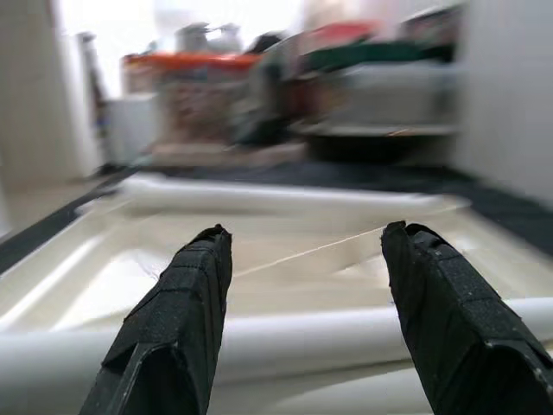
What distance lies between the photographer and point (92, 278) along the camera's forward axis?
1.159 feet

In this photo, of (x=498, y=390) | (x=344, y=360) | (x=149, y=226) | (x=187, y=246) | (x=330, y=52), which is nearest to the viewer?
(x=498, y=390)

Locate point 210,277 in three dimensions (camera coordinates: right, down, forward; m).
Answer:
(-0.016, 0.017, 0.081)

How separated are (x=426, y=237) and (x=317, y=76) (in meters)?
0.947

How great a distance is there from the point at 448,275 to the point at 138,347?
6.2 centimetres

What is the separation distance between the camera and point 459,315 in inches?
2.56

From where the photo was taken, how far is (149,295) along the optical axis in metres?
0.072

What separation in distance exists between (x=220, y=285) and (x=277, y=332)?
0.351 ft

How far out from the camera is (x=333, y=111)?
93.6 cm

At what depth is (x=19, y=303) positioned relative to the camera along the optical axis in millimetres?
296

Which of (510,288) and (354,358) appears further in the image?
(510,288)

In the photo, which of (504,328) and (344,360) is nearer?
(504,328)

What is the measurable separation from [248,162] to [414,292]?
3.618 ft

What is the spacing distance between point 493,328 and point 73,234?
1.433 ft

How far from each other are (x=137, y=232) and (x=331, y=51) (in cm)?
66.9

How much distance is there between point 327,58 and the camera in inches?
34.41

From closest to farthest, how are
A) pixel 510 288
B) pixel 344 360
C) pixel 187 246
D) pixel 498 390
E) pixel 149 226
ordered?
pixel 498 390 < pixel 187 246 < pixel 344 360 < pixel 510 288 < pixel 149 226

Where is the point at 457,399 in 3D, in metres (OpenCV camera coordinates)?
(0.034, 0.037, 0.066)

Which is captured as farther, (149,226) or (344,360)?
(149,226)

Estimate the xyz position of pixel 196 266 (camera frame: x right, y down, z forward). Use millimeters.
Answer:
(-18, 14, 79)

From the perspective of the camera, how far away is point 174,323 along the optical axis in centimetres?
6.4

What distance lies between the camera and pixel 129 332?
0.064 meters

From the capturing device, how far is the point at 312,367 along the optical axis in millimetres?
184
